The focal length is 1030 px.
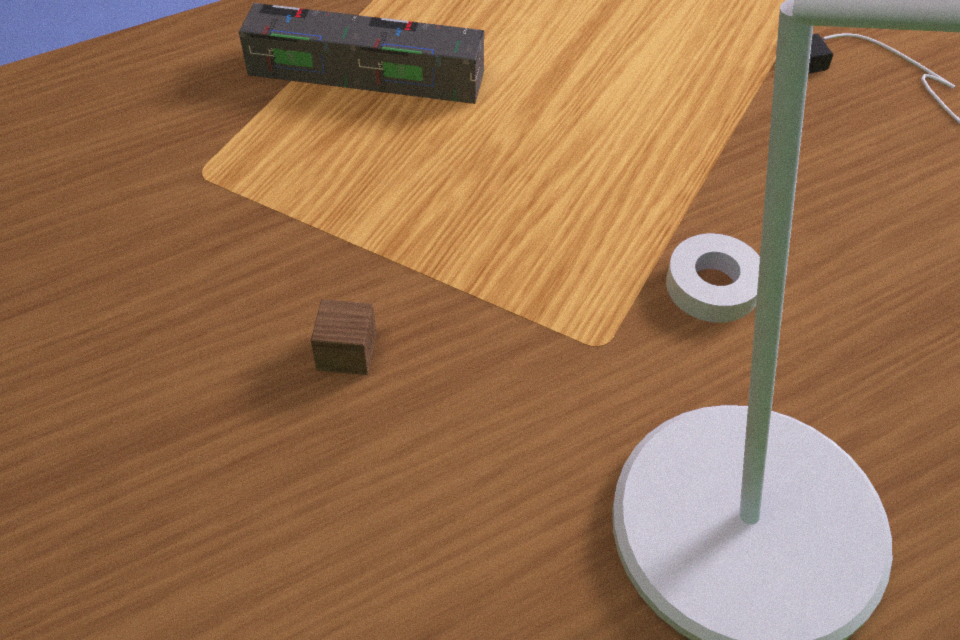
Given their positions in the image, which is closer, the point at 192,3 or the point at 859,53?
the point at 859,53

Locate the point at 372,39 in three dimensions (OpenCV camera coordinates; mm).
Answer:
(-87, -228, 835)

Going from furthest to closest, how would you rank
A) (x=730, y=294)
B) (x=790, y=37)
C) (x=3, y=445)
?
(x=730, y=294)
(x=3, y=445)
(x=790, y=37)

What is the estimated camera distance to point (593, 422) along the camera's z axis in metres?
0.67

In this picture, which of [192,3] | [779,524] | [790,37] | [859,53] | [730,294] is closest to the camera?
[790,37]

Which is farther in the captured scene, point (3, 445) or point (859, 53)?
point (859, 53)

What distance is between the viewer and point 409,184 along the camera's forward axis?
799 millimetres

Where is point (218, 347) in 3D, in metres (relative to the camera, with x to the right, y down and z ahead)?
(-0.179, 0.019, 0.702)

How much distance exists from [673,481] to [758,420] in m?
0.11

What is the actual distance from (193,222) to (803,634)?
0.51 m

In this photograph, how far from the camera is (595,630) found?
1.915 ft

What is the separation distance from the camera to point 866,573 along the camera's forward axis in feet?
1.93

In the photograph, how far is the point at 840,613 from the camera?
1.878ft

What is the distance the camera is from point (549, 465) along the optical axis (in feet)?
2.13

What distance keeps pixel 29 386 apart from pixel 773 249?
49.4cm

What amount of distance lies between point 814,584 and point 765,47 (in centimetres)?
51.1

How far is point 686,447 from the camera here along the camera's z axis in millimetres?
637

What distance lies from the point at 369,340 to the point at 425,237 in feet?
0.38

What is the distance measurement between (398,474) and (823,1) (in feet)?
1.30

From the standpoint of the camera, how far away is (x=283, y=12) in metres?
0.86

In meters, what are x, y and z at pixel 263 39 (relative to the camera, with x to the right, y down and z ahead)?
(-0.177, -0.230, 0.842)

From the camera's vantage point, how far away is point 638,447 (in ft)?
2.10

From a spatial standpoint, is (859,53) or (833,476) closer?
(833,476)
